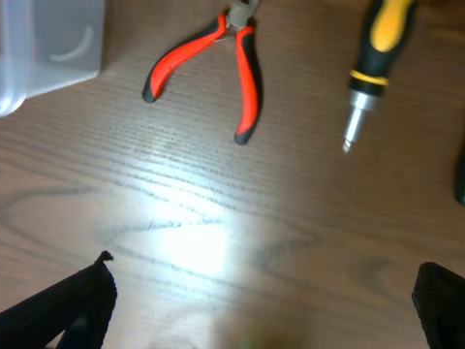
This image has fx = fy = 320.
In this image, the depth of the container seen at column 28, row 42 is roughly 5.5 in.
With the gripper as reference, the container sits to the left.
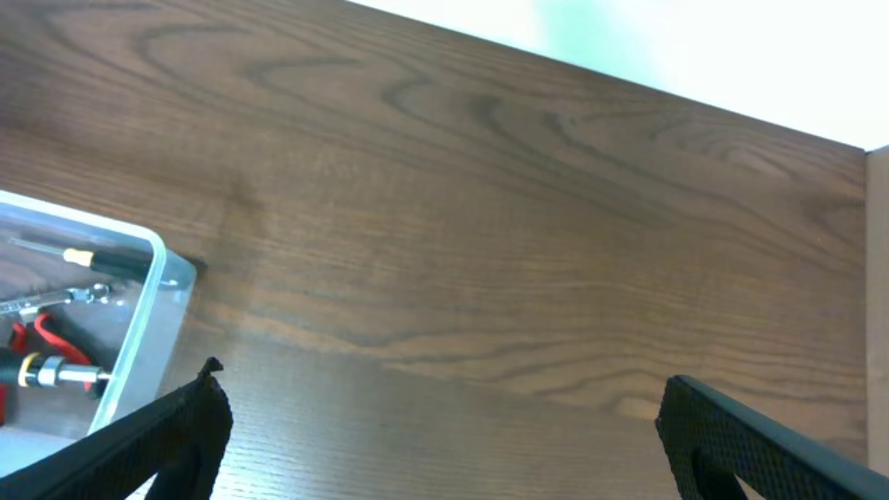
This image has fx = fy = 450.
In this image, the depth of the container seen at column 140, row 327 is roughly 11.7 in.
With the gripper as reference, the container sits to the left.
